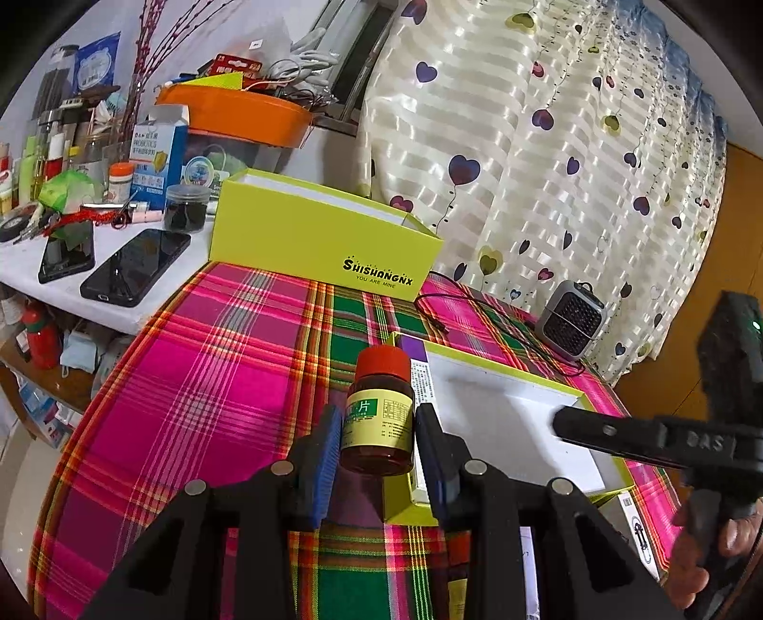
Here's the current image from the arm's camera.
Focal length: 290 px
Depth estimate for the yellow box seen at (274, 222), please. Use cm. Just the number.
28.9
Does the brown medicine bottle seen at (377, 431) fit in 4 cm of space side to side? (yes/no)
Yes
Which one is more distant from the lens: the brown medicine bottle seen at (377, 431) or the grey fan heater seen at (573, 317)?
grey fan heater
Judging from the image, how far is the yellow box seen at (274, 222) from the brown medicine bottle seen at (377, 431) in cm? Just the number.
26.6
